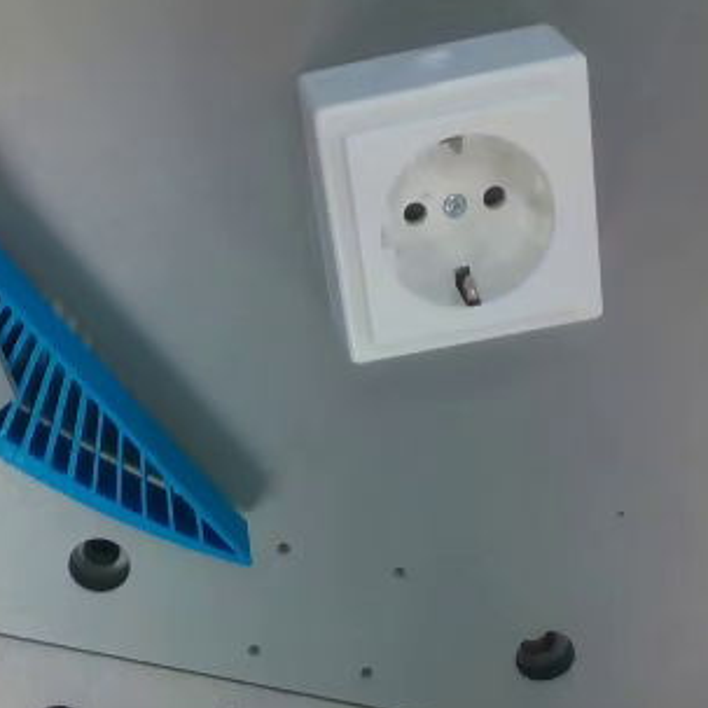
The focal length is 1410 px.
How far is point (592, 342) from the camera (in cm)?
39.4
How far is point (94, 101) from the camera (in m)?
0.363
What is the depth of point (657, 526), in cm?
42.0
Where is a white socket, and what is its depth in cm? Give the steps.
Location: (449, 150)
Edge pixels: (433, 51), (488, 337)
Span in the image = √((488 − 433)² + (337 − 51)²) = 291 px
Real span ≈ 7.0 cm
Depth = focal length × real span / span in the image = 1410 × 7.0 / 291 = 33.9 cm
